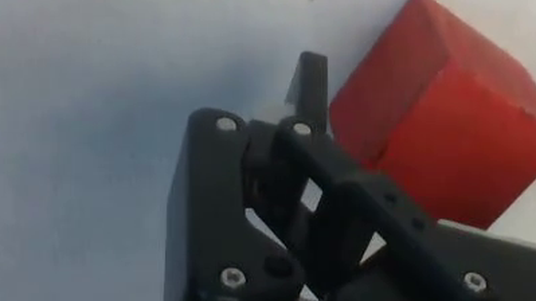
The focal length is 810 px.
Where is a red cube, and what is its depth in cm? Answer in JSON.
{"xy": [438, 110], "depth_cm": 22.0}
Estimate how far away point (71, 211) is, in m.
0.28
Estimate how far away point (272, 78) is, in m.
0.26
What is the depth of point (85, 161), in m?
0.27
